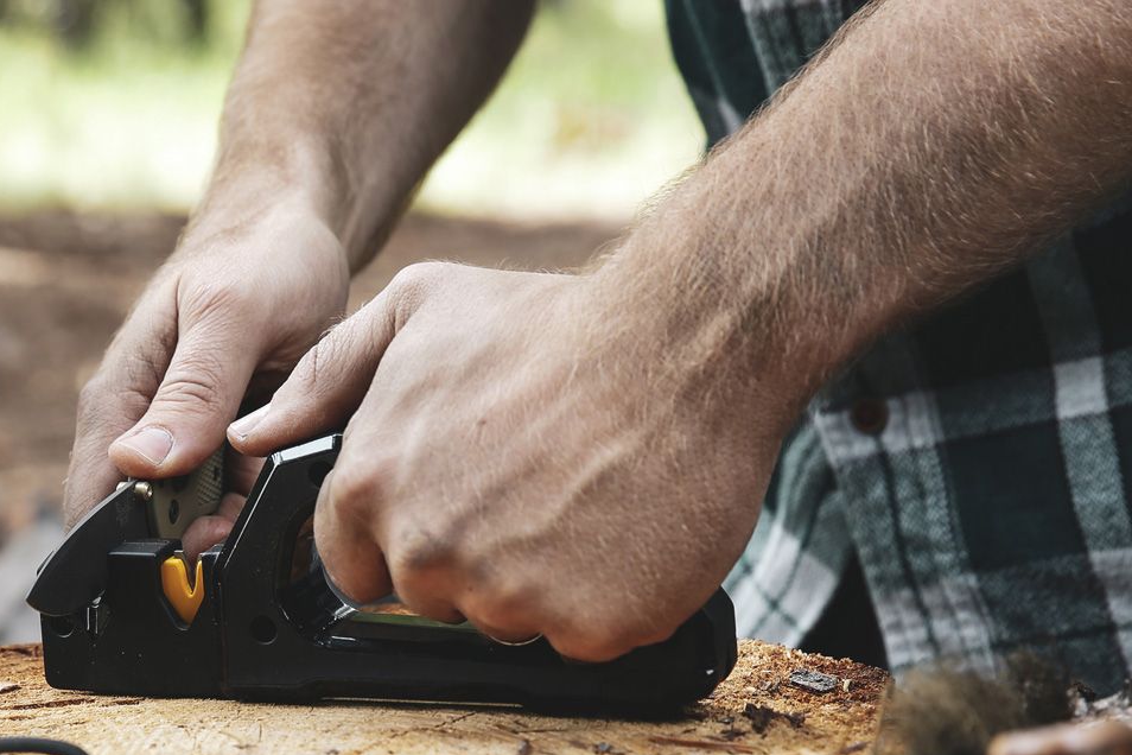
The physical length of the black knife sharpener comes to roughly 23.1 cm.
